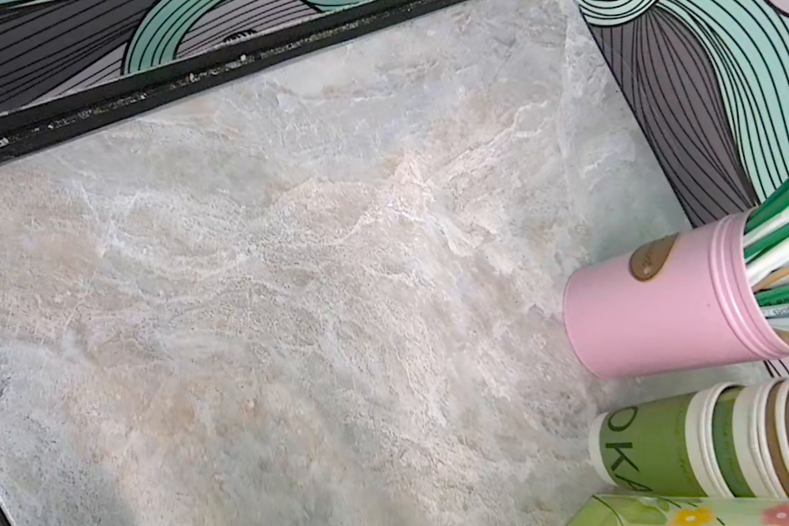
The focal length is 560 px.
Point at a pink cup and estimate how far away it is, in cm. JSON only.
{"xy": [663, 310], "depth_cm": 44.3}
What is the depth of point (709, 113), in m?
0.644
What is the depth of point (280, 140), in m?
0.428
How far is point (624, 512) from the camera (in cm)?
43.6
